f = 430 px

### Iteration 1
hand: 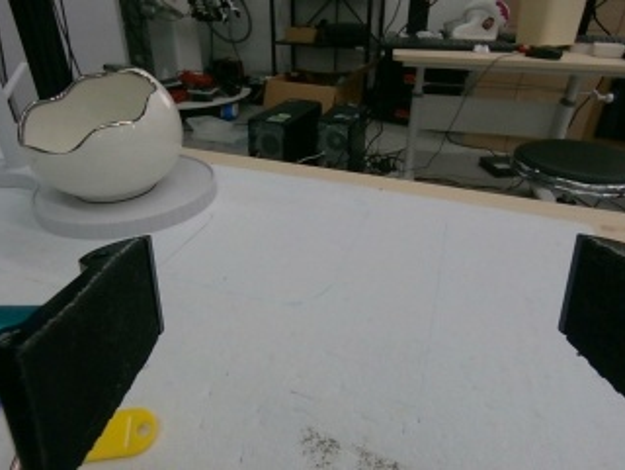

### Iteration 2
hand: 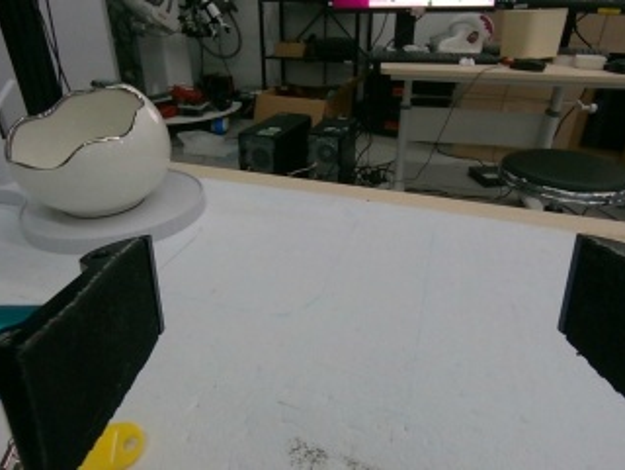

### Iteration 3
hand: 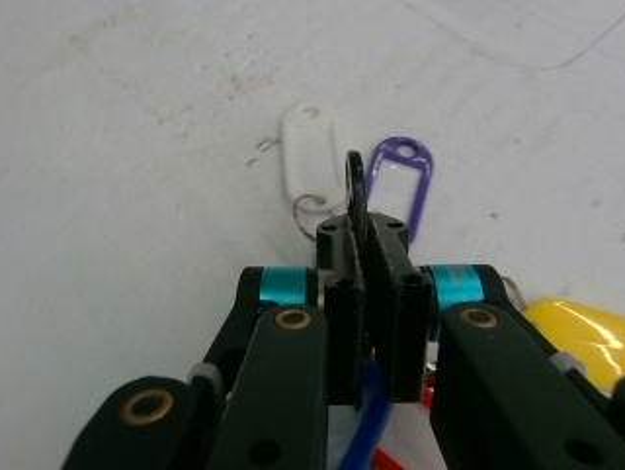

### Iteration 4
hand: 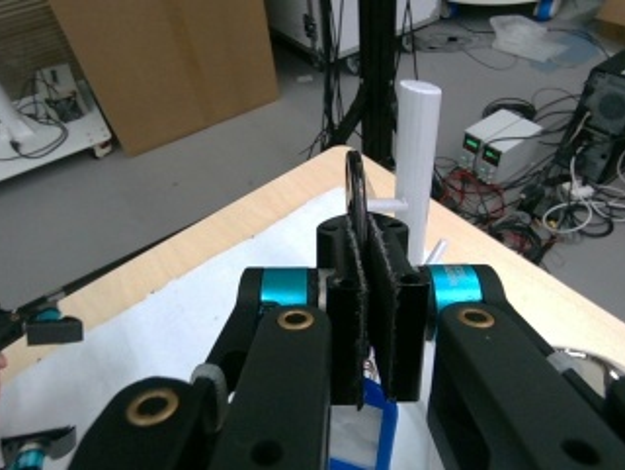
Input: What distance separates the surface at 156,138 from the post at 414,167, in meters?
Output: 1.73 m
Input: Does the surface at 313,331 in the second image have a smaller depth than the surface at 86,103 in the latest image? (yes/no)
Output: yes
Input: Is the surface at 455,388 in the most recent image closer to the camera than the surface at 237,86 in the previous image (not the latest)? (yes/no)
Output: yes
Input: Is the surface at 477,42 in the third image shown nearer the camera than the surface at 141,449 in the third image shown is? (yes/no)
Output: no
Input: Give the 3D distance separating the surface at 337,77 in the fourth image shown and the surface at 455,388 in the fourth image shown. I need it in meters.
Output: 1.14 m
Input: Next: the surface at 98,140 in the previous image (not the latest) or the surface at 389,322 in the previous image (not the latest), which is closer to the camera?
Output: the surface at 389,322 in the previous image (not the latest)
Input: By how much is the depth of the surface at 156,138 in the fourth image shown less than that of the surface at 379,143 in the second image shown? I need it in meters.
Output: 0.68 m
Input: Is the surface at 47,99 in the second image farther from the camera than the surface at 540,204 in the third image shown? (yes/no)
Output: yes
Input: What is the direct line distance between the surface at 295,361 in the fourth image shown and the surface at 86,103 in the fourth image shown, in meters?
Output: 2.16 m
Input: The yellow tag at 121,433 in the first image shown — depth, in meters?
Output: 0.20 m
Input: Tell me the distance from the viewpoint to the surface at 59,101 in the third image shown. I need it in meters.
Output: 0.16 m
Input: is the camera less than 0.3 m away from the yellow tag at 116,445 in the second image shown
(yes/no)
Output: yes
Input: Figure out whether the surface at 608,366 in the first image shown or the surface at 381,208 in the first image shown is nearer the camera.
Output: the surface at 608,366 in the first image shown
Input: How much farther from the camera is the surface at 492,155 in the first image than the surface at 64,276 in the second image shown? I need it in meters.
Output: 1.90 m
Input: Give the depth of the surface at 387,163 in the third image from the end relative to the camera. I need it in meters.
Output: 2.15 m
